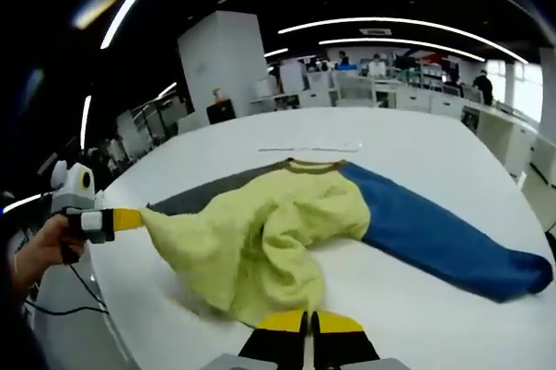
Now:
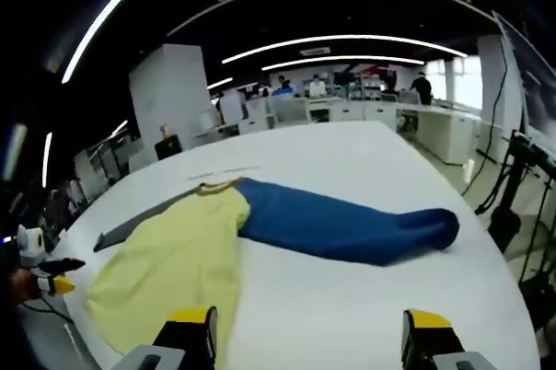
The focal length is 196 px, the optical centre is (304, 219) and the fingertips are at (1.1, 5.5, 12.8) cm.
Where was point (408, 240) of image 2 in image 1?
[519, 281]
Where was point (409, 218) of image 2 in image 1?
[519, 257]
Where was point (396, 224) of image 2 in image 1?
[510, 261]
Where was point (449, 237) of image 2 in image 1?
[543, 283]
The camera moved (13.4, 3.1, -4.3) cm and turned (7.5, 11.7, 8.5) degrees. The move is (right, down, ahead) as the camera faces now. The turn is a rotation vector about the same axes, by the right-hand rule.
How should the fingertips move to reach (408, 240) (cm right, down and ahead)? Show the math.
Match in image 1: (519, 281)
Lens distortion: too large to triangulate
Estimated depth ≈ 20.4 cm
Right of the camera ≈ 12.0 cm
Down from the camera ≈ 2.4 cm
From the fingertips = (right, down, depth) − fingertips = (12.0, 2.4, 20.4) − (1.1, 5.5, 12.8) = (10.9, -3.1, 7.6) cm
Between the fingers? no
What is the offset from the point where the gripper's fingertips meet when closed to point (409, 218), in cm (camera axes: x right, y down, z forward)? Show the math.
Match in image 1: (519, 257)
Lens distortion: too large to triangulate
Estimated depth ≈ 22.7 cm
Right of the camera ≈ 13.4 cm
Down from the camera ≈ -0.1 cm
From the fingertips = (right, down, depth) − fingertips = (13.4, -0.1, 22.7) − (1.1, 5.5, 12.8) = (12.3, -5.6, 9.9) cm
Between the fingers? no
